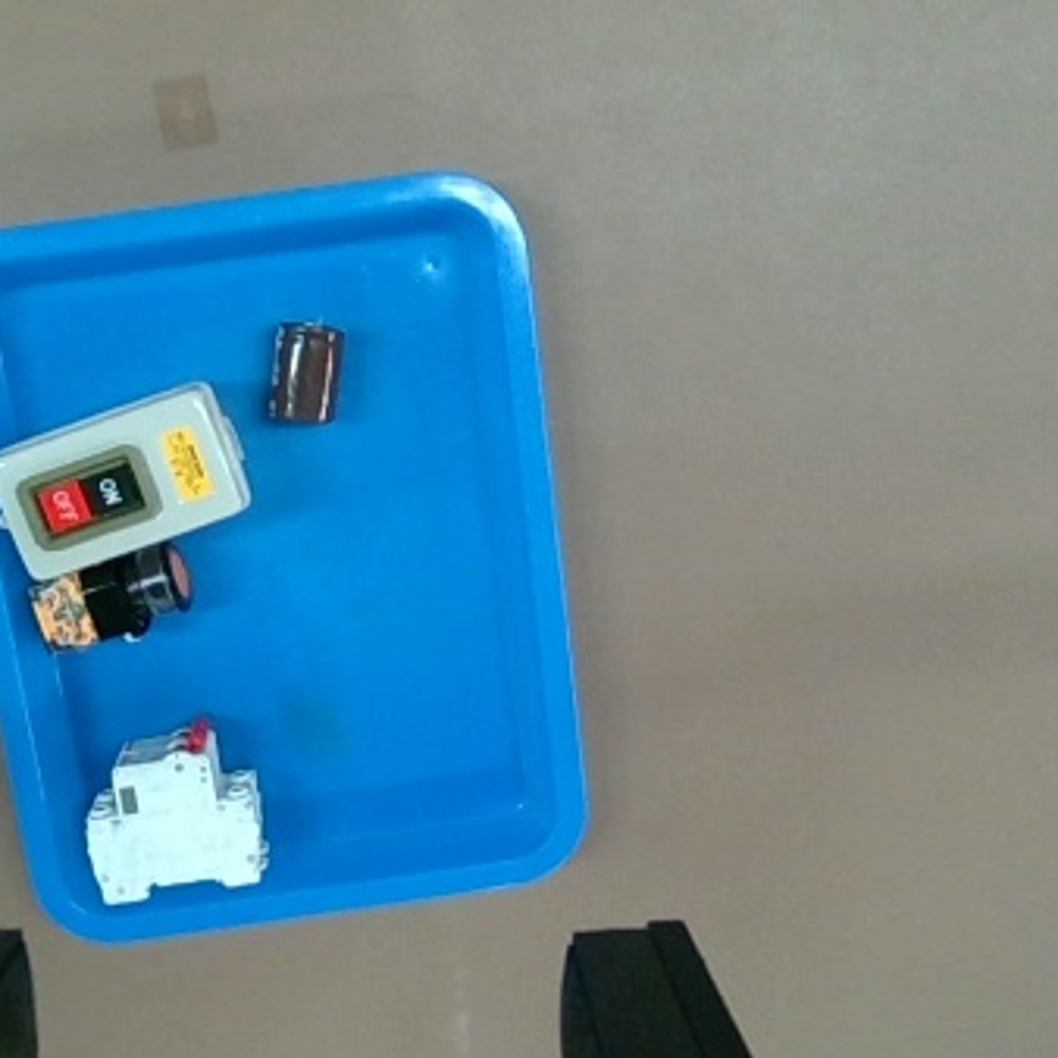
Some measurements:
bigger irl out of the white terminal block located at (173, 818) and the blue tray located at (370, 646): the blue tray
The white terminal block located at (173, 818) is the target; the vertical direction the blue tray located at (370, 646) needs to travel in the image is down.
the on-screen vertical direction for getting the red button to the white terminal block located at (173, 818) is down
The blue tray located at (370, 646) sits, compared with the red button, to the right in the photo.
